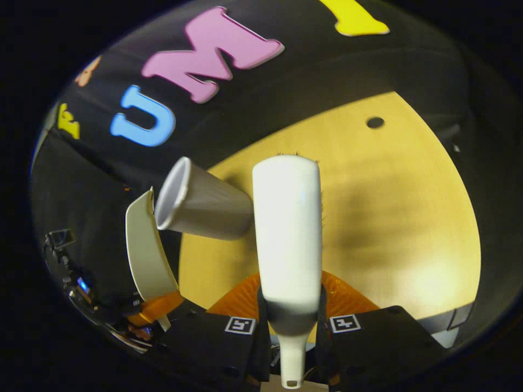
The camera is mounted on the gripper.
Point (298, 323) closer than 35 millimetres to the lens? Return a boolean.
false
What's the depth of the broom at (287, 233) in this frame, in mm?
Maybe 82 millimetres.
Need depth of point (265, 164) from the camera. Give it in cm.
Roughly 8.7 centimetres from the viewpoint.
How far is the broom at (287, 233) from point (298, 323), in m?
About 0.067 metres.
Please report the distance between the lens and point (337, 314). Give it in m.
The depth is 0.064 metres.
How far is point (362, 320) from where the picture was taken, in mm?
Roughly 50 millimetres from the viewpoint.
